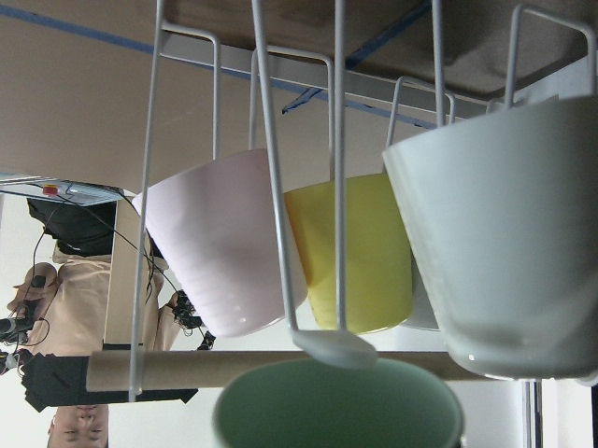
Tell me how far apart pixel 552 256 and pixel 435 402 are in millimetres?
60

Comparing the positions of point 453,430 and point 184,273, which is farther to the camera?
point 184,273

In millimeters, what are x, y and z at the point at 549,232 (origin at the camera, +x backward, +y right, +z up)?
(-129, 75, -2)

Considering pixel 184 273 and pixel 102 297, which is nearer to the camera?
pixel 184 273

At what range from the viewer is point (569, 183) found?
4.99 inches

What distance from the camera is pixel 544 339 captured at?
13.3 cm

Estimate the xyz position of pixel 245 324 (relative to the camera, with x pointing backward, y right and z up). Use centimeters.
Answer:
(-20.7, -2.6, -4.7)

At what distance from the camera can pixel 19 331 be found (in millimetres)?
1182

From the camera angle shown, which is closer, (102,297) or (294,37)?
(294,37)

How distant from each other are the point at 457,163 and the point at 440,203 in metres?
0.014

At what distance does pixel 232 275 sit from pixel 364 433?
0.088 meters

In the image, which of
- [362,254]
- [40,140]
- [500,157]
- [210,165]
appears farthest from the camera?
[40,140]

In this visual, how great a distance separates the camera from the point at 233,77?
0.290 metres

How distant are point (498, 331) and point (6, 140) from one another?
18.91 inches

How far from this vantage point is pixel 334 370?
163 millimetres

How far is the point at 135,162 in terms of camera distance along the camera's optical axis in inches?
19.58

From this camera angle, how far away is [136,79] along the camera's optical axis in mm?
297

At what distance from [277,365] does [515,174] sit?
0.102 m

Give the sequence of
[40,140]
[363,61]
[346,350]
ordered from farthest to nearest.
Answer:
[40,140], [363,61], [346,350]

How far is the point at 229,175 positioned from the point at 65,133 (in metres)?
0.288

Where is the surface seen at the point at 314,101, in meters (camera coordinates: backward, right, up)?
(-0.319, 0.011, 0.092)

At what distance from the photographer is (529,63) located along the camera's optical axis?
25.6 cm

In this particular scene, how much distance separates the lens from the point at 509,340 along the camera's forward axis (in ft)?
0.451
